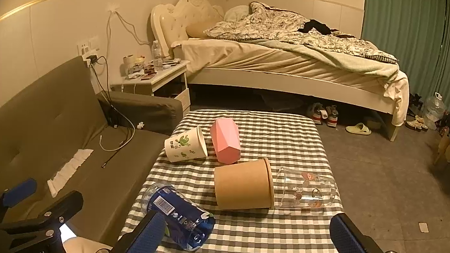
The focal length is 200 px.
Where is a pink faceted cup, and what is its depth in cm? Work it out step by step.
Location: (225, 141)
Edge pixels: (213, 142), (239, 139)
Apparent size = √((239 - 213)² + (142 - 139)²) = 26 px
Actual size ≈ 5.6 cm
Depth = focal length · actual size / apparent size = 200 · 5.6 / 26 = 43.1 cm
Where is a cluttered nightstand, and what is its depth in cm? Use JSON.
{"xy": [159, 77], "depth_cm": 103.8}
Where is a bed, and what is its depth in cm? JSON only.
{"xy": [281, 68], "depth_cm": 131.8}
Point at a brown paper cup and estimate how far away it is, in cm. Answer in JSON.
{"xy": [243, 183], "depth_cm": 29.3}
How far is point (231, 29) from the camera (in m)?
1.392
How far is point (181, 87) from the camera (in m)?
1.418
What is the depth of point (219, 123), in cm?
43.6
